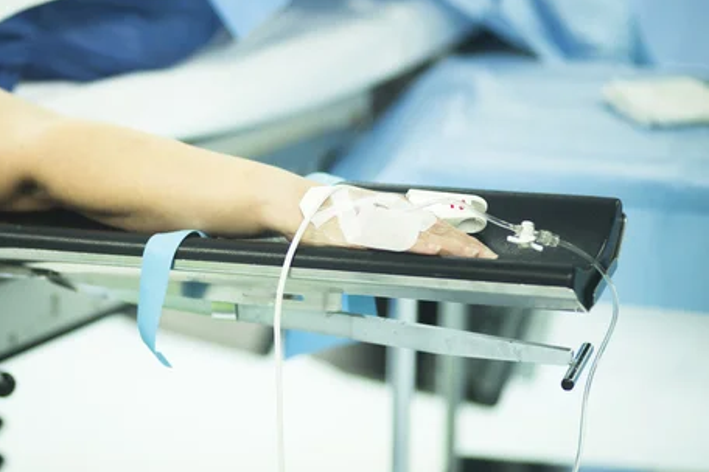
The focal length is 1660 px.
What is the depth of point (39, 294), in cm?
179.1
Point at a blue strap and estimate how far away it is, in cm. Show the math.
Location: (157, 283)
Edge pixels: (146, 345), (167, 233)
Size in pixels = sqrt((167 - 146)**2 + (345 - 233)**2) = 114 px
Physical size ~ 9.4 cm
Depth = focal length * physical size / size in pixels = 1660 * 9.4 / 114 = 136.9 cm
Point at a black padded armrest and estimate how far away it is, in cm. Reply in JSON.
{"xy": [506, 205], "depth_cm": 147.0}
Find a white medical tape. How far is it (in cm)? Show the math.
Location: (369, 218)
Edge pixels: (302, 202), (429, 227)
Size in pixels = sqrt((429 - 302)**2 + (227 - 202)**2) = 129 px
Physical size ~ 10.6 cm
Depth = focal length * physical size / size in pixels = 1660 * 10.6 / 129 = 136.4 cm
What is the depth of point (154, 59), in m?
2.028
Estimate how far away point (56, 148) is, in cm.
154.0
